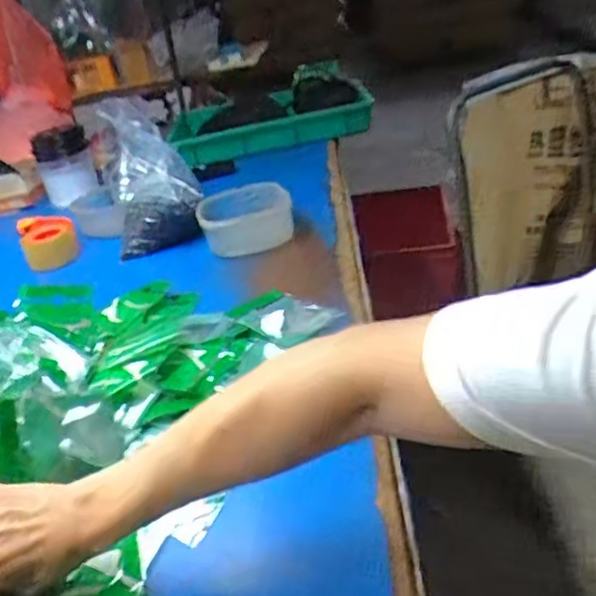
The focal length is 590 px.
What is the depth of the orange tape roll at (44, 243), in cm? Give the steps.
Endpoints: (19, 243), (79, 243)
Real size ≈ 12.4 cm
Size in pixels = 79 - 19 = 60 px
Depth = focal length × real size / size in pixels = 590 × 12.4 / 60 = 121.9 cm
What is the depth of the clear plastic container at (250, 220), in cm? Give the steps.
Endpoints: (198, 224), (292, 200)
Real size ≈ 17.4 cm
Size in pixels = √((292 - 198)² + (224 - 200)²) = 97 px
Depth = focal length × real size / size in pixels = 590 × 17.4 / 97 = 105.8 cm
